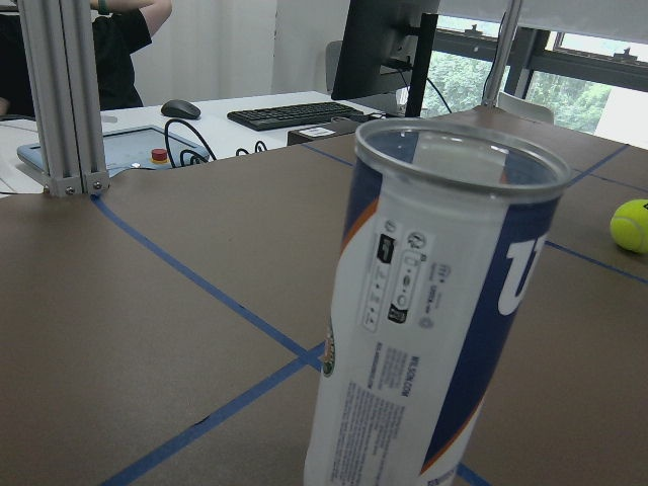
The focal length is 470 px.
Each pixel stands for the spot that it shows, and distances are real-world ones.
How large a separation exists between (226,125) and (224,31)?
4.723 feet

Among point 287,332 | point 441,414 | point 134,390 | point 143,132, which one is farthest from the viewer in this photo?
point 143,132

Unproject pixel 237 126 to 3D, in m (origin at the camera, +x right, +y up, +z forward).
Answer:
(-0.233, 0.320, 1.264)

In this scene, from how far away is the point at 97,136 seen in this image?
0.552m

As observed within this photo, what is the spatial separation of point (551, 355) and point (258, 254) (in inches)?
11.61

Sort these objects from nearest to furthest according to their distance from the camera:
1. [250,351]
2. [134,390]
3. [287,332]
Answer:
[134,390] → [250,351] → [287,332]

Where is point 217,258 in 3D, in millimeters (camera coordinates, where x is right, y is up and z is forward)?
(-110, -14, 483)

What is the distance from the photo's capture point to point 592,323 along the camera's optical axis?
46.1 centimetres

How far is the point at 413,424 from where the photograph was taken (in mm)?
181

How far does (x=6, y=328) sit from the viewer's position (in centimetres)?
35.8

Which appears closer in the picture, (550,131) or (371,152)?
(371,152)

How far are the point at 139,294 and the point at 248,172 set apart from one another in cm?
32.7

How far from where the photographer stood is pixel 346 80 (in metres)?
1.067

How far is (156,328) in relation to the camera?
379 millimetres

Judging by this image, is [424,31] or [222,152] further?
[424,31]

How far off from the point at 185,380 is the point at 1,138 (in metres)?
0.929

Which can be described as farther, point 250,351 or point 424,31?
point 424,31

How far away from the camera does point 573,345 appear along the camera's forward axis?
424 millimetres

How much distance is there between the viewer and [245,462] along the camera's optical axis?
11.18 inches

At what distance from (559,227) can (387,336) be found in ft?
1.923

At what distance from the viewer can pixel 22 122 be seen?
1.091 metres

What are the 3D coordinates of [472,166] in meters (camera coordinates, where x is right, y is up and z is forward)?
(0.060, 0.031, 0.189)

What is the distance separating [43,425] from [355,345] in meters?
0.228
